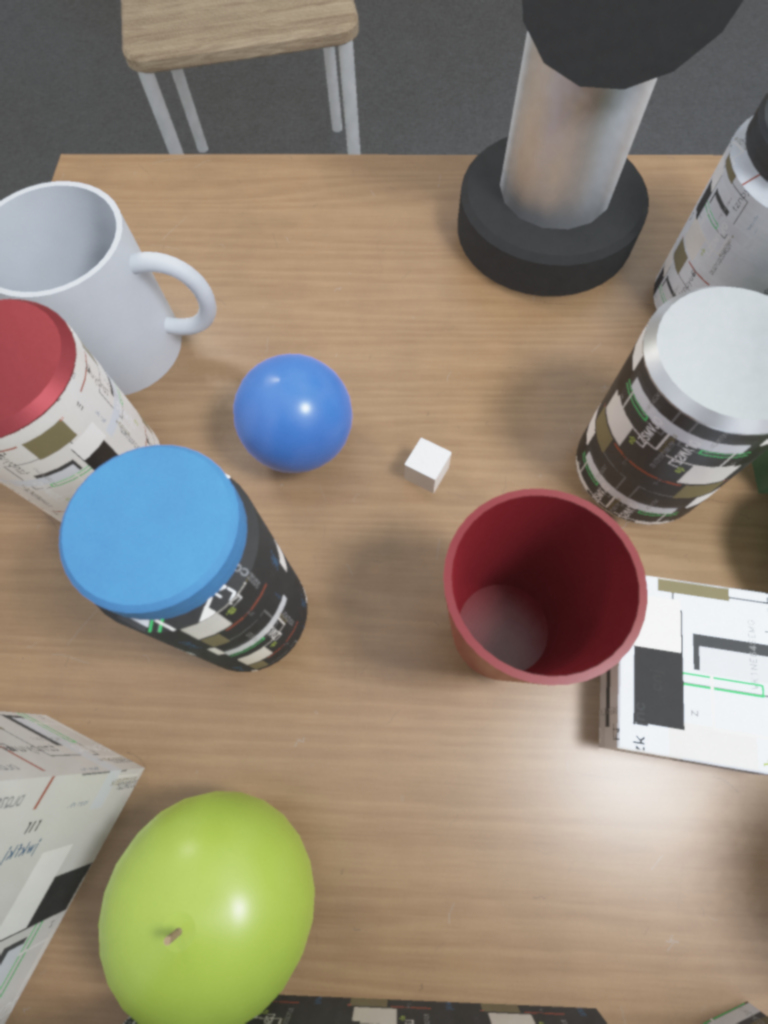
In three-dimensional space, how far apart are the jar at [183, 558] and the cup at [543, 589] (cm)? Roughly is fine.

19 centimetres

In three-dimensional space, how far apart are the can at [681, 408] and the ball at [292, 413] (cm)? Roughly is fine.

17 centimetres

In three-dimensional space, how far apart are the point at [161, 88] and the point at [239, 899] (cm)? Roughly is fine.

215 centimetres

